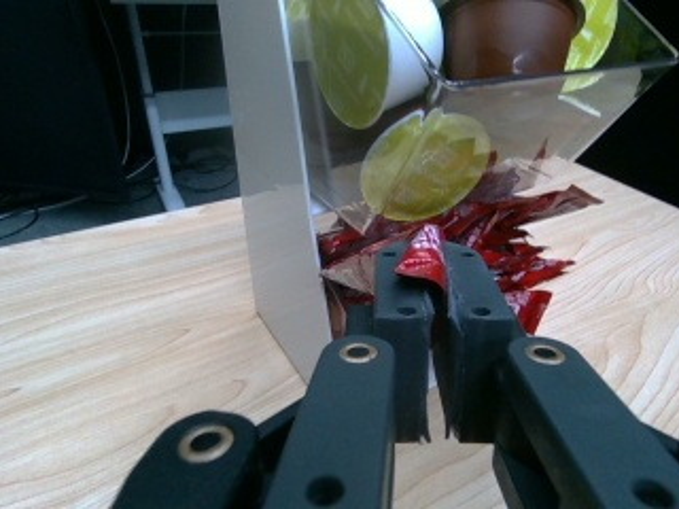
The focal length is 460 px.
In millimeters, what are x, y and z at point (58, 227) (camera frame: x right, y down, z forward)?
(-934, -88, 1615)

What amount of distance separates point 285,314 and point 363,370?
0.737 ft

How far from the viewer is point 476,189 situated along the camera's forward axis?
0.202 meters

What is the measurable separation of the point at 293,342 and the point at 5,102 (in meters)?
1.586

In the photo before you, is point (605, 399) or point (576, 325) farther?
point (576, 325)

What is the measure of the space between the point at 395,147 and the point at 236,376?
19.7 cm

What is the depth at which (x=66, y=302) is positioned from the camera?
35.5 cm

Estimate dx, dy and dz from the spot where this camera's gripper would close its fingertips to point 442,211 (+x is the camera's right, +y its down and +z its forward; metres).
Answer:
(0.027, -0.027, 0.089)

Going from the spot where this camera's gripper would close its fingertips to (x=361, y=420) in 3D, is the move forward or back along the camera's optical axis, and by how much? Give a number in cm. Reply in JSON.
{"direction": "back", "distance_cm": 5.5}

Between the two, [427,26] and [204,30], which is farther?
[204,30]

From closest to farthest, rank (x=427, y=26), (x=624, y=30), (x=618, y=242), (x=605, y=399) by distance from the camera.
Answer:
1. (x=605, y=399)
2. (x=427, y=26)
3. (x=624, y=30)
4. (x=618, y=242)

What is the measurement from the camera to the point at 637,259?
16.19 inches

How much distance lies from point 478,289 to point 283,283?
0.640 feet

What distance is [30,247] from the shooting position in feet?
1.355

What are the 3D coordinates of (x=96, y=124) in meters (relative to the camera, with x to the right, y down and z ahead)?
(-0.729, -0.394, 1.451)

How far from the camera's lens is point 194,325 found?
1.102ft

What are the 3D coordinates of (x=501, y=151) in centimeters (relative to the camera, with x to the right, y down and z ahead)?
(6.5, -4.1, 17.8)

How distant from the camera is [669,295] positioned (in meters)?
0.366

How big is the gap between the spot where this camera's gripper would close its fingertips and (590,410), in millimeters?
59

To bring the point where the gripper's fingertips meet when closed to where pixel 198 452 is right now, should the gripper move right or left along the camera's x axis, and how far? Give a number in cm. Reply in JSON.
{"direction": "left", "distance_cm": 3.6}

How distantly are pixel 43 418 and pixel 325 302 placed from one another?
18.0 centimetres

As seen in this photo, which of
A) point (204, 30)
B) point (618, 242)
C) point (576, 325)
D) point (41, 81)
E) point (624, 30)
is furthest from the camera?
point (204, 30)

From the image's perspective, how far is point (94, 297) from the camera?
35.9 centimetres

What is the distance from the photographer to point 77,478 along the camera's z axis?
243 mm

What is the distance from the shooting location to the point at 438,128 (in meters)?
0.145

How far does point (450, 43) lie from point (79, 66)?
1488mm

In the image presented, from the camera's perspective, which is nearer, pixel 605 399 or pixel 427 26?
pixel 605 399
